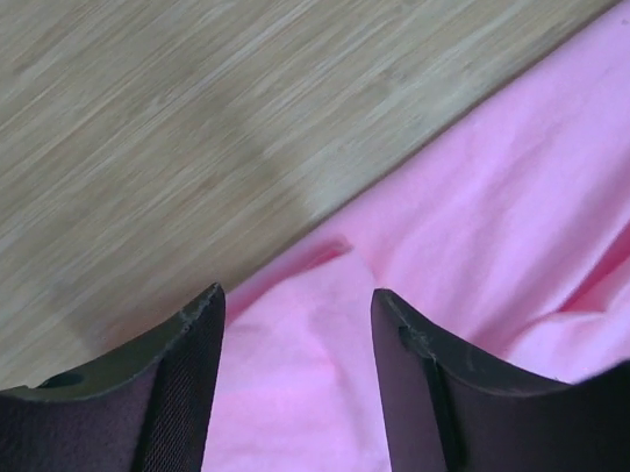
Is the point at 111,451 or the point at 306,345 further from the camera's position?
the point at 306,345

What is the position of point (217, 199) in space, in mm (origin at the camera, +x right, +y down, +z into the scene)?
(-49, -19, 233)

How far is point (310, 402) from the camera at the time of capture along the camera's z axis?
0.777 feet

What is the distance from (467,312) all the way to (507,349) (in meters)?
0.027

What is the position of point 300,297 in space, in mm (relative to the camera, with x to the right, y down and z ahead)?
(-8, 32, 239)

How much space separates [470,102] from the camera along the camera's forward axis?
0.237 meters

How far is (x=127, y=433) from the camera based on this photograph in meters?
0.067

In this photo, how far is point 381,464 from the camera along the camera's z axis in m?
0.251

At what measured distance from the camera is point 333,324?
0.241m

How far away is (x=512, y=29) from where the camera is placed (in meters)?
0.233

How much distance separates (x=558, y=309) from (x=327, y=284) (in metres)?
0.124

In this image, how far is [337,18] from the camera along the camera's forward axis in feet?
0.733

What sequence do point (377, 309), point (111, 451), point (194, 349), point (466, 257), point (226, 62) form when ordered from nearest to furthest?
point (111, 451) → point (194, 349) → point (377, 309) → point (226, 62) → point (466, 257)

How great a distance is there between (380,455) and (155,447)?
20.2 centimetres

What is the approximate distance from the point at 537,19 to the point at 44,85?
247 millimetres

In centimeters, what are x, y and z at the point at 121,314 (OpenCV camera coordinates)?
(-10.1, 4.1, 23.7)

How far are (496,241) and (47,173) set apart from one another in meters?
0.232

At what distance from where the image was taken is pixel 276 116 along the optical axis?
22.8cm

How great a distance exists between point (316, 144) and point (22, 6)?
0.151 metres

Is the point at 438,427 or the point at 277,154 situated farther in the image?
the point at 277,154

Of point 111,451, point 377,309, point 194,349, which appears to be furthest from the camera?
point 377,309

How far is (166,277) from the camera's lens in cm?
23.6
